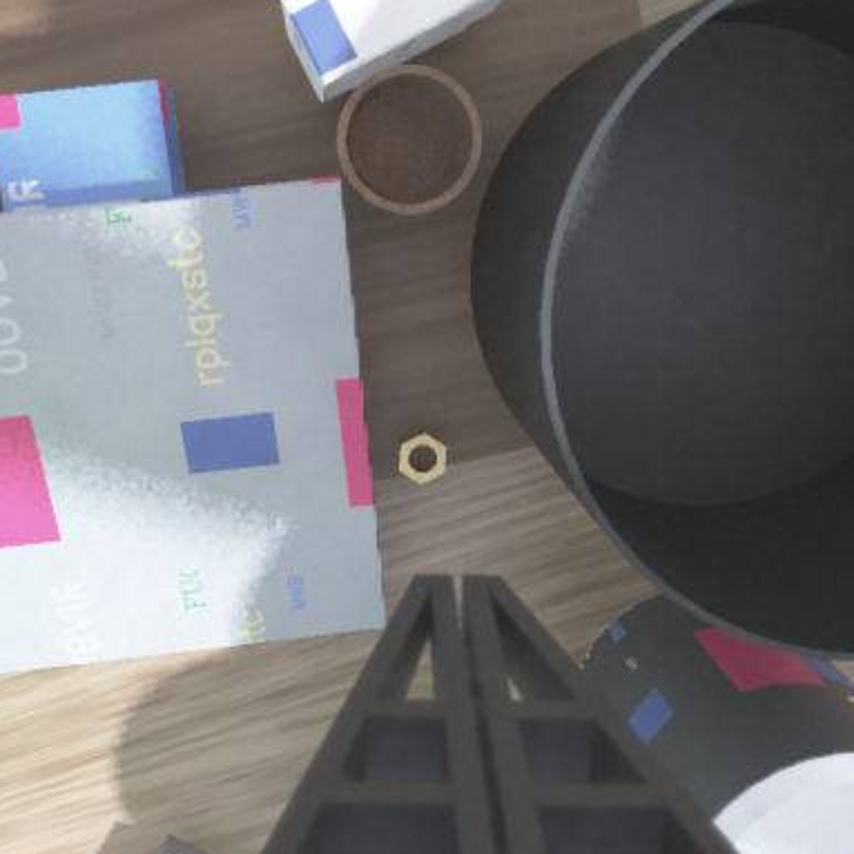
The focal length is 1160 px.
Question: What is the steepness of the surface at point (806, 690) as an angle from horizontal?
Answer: Roughly 90 deg

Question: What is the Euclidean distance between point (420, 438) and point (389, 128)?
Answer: Roughly 8.5cm

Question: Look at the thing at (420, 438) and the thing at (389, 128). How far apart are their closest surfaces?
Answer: Roughly 6.2cm

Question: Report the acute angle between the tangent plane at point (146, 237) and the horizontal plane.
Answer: Roughly 15 deg

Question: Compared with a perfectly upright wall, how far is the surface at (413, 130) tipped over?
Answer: Roughly 90 deg

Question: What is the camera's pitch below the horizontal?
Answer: Roughly 77 deg

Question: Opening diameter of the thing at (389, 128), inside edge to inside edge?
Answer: Roughly 3.2cm

